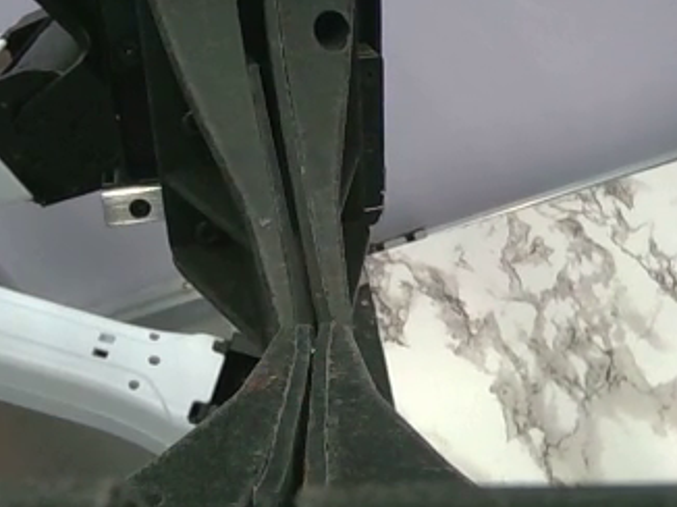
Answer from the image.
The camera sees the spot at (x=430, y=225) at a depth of seven hundred eighty millimetres.
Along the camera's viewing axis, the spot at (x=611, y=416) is five hundred forty millimetres out.
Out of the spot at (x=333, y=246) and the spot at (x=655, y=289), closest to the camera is the spot at (x=333, y=246).
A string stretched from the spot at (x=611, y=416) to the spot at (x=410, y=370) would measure one hundred fifty-one millimetres.
